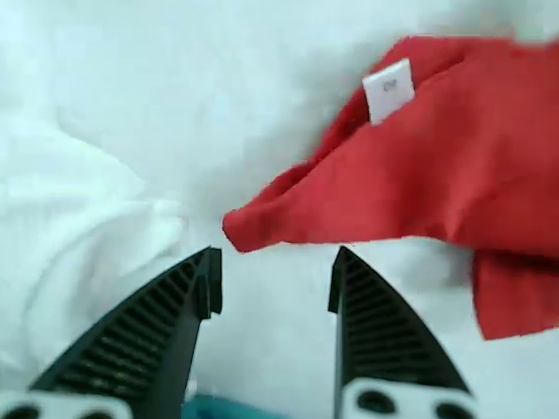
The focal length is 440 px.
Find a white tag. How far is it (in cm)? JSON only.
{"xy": [388, 90], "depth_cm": 14.9}
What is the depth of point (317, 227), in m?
0.157
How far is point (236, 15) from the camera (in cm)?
15.7
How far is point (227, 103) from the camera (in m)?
0.167
